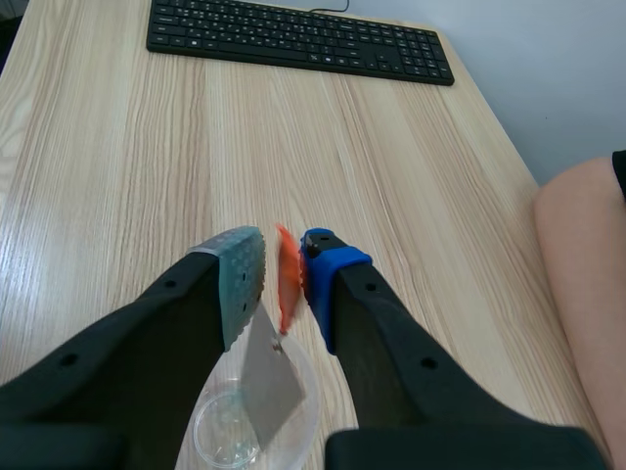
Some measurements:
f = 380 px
Point (572, 327) sits 342mm from the camera.
The camera sees point (34, 263) at a depth of 290mm.
Straight-line distance, point (34, 263) to point (572, 327): 455mm.
Point (326, 316) lies at roughly 105mm from the camera.
Given point (542, 114) and point (120, 349), the farther one from the lens is point (542, 114).
The camera is separated from point (352, 216) by 384mm.
The estimated depth of point (221, 191) from the camera is 366mm.
